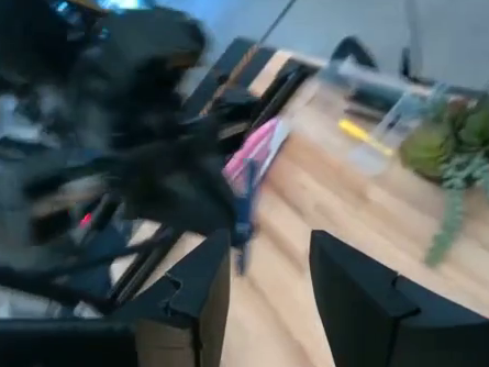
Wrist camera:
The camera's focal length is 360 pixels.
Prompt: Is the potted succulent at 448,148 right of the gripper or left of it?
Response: right

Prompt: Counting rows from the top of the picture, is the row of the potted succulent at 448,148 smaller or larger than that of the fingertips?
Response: smaller

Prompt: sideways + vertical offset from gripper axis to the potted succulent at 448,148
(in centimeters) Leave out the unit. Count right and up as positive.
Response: 23.4, -5.4

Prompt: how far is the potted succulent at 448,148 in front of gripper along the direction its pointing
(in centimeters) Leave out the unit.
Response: 30.7

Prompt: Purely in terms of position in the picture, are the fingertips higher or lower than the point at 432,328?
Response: higher

